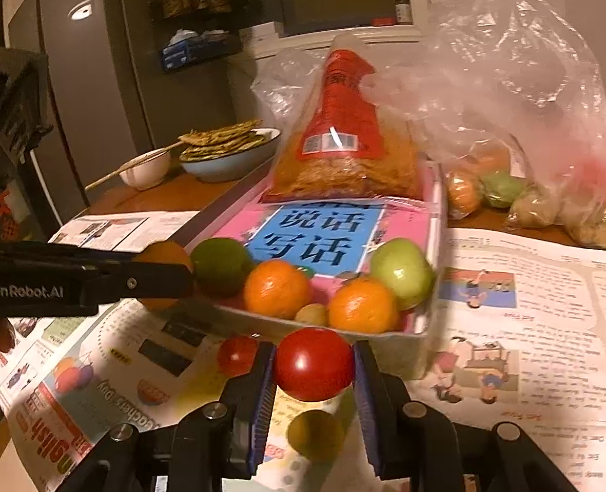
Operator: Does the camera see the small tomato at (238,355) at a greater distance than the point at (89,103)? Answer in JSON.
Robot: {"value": false}
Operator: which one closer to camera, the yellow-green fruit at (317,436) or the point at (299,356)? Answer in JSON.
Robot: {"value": "point at (299,356)"}
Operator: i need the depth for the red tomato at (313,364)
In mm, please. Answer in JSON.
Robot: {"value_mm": 102}
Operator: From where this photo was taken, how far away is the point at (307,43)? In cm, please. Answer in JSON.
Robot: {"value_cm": 115.9}
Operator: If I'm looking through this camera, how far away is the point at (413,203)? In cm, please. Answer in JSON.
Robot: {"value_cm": 30.2}
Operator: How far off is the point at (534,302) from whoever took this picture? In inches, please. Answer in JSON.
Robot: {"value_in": 7.2}
